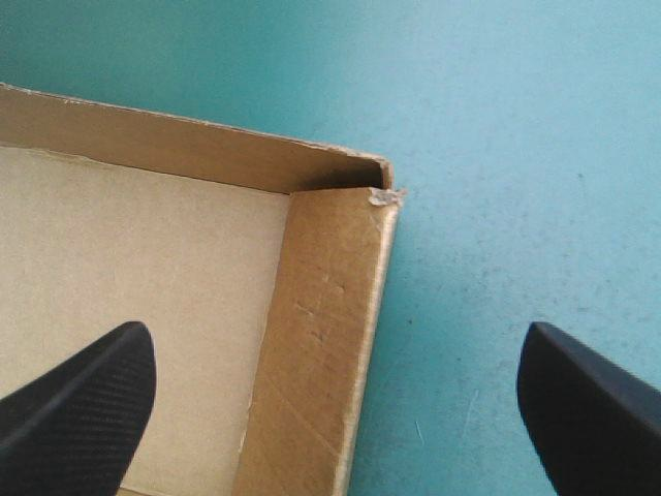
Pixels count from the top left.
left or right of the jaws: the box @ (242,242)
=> Left.
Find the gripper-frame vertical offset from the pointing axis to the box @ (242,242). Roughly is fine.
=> Down by 4 centimeters.
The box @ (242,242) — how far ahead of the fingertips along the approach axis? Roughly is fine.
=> 17 centimeters.
